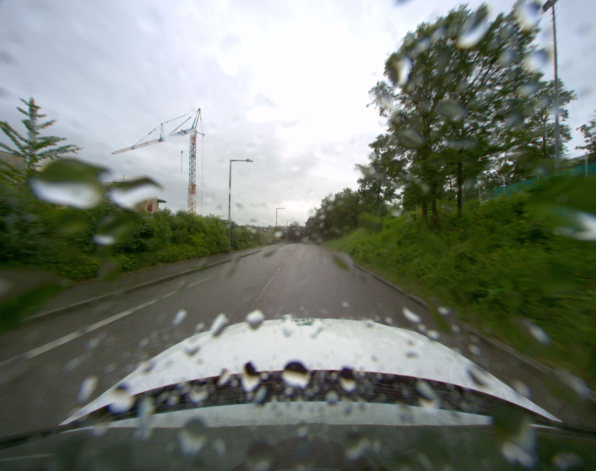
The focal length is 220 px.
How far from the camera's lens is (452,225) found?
8.00 meters

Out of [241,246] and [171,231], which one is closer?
[171,231]

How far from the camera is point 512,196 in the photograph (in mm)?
6128

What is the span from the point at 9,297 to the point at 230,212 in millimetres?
14952

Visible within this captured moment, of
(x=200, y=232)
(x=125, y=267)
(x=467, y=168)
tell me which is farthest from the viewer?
(x=200, y=232)

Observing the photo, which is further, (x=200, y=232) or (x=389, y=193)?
(x=389, y=193)

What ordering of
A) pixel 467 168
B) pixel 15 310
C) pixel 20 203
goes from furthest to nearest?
pixel 467 168
pixel 20 203
pixel 15 310

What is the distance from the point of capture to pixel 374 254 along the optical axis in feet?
35.2

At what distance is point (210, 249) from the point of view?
16.1 metres

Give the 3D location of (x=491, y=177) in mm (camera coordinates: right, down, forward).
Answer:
(23000, -6815, 27022)

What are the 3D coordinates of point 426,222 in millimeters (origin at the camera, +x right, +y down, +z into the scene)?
(5404, -518, 9669)

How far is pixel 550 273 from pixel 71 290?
413 inches

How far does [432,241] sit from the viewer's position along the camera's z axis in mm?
7524

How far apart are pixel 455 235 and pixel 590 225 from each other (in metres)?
2.77

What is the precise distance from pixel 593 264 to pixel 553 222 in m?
2.19

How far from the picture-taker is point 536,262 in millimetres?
3522

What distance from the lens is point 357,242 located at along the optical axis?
47.9 feet

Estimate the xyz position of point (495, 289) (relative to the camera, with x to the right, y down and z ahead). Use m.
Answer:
(3.29, 0.93, 3.80)

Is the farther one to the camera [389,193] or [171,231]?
[389,193]

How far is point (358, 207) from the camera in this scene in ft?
105

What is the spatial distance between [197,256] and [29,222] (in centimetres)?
866

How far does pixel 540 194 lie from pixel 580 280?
3.65 metres

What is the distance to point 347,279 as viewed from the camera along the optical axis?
7.60m
